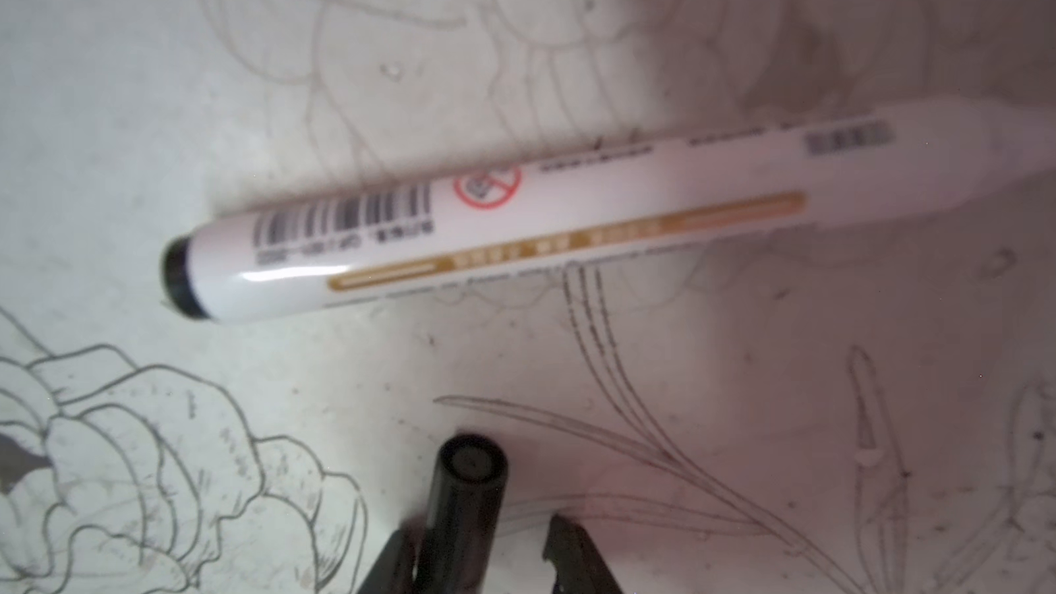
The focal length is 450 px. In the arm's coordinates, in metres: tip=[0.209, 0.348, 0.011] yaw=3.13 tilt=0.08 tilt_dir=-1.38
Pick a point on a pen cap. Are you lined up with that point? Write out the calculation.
Pen cap: pixel (471, 467)
Going straight down, the gripper lands at: (478, 556)
Error right in the picture ≈ -0.001 m
Error up in the picture ≈ 0.025 m
Picture right, in the arm's axes = (cos(yaw), sin(yaw)) = (cos(3.13), sin(3.13)) = (-1.000, 0.012)
Picture up, in the arm's axes = (-sin(yaw), cos(yaw)) = (-0.012, -1.000)
Move = error right * picture right + error up * picture up = -0.001 * (-1.000, 0.012) + 0.025 * (-0.012, -1.000) = (0.001, -0.025) m
Goal = tip + move = (0.209, 0.348) + (0.001, -0.025) = (0.210, 0.323) m
Length of the move = sqrt(0.001^2 + (-0.025)^2) = 0.025 m
Lined up (within 0.02 m)? 0.025 >= 0.02, so no
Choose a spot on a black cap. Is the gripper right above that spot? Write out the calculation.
Black cap: pixel (176, 283)
Going straight down, the gripper lands at: (478, 556)
Error right in the picture ≈ -0.041 m
Error up in the picture ≈ 0.062 m
Picture right, in the arm's axes = (cos(yaw), sin(yaw)) = (cos(3.13), sin(3.13)) = (-1.000, 0.012)
Picture up, in the arm's axes = (-sin(yaw), cos(yaw)) = (-0.012, -1.000)
Move = error right * picture right + error up * picture up = -0.041 * (-1.000, 0.012) + 0.062 * (-0.012, -1.000) = (0.040, -0.062) m
Goal = tip + move = (0.209, 0.348) + (0.040, -0.062) = (0.249, 0.286) m
Length of the move = sqrt(0.040^2 + (-0.062)^2) = 0.074 m
Lined up (within 0.02 m)? 0.074 >= 0.02, so no
